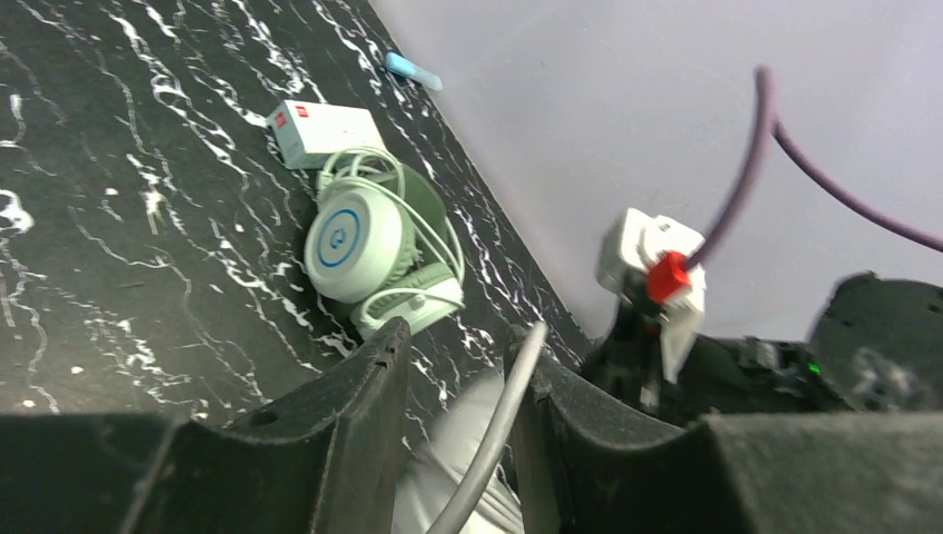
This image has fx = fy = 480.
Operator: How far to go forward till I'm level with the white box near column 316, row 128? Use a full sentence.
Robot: Looking down the gripper's axis, the fingertips are behind the white box near column 316, row 128 by 0.318 metres.
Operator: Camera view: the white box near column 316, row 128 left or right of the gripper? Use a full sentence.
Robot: Compared with the jaws, the white box near column 316, row 128 is off to the left.
